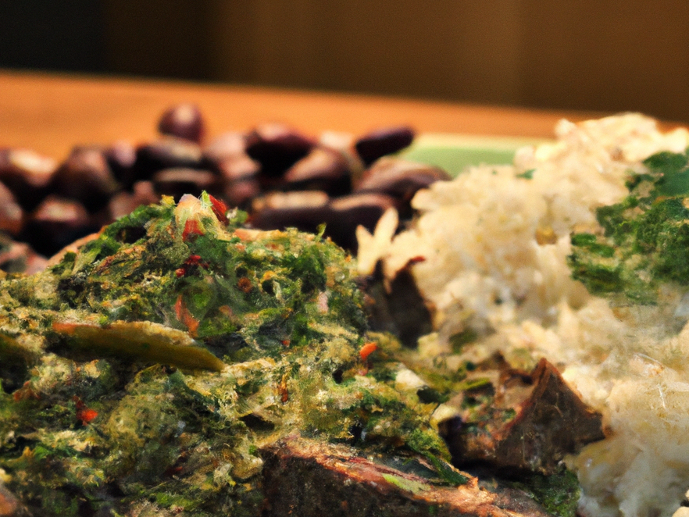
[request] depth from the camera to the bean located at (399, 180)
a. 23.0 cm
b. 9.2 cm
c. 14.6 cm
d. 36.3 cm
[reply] d.
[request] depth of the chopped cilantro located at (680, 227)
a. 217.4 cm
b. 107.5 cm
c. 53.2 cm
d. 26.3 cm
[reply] d.
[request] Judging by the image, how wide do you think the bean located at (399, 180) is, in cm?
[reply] 1.6 cm
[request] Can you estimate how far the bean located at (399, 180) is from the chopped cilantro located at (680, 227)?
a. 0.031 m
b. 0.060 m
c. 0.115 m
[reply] c.
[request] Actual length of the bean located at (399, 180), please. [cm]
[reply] 2.4 cm
